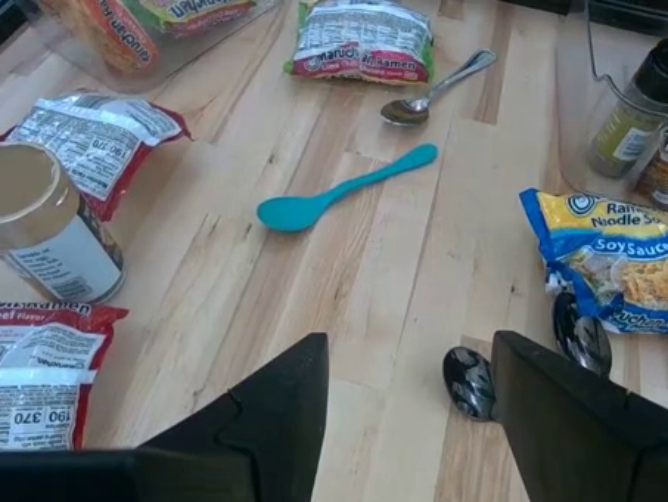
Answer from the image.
How far must the end effector move forward until its tips are level with the cup? Report lengths in cm. Leave out the unit.
14.9
Which way, and how far, should the hand shift sideways to be centered on the cup? Report lengths in cm. Leave out the unit. Count left as positive.
19.5
